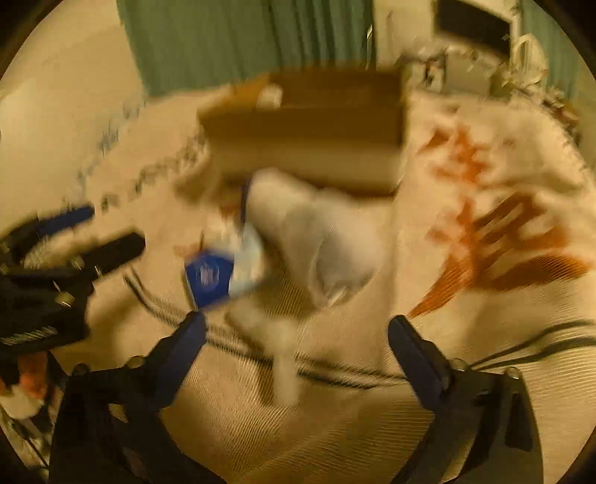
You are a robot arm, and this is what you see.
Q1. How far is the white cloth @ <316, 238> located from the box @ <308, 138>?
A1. around 11 centimeters

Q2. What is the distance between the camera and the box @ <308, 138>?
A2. around 18 centimeters

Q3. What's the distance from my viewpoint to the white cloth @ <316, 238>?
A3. around 13 centimeters

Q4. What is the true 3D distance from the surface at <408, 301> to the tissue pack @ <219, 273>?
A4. around 15 centimeters

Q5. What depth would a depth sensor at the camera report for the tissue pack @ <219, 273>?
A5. around 18 centimeters

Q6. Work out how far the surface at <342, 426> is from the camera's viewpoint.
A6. around 11 centimeters

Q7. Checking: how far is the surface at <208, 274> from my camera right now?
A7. around 18 centimeters

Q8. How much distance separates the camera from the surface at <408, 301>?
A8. around 15 centimeters

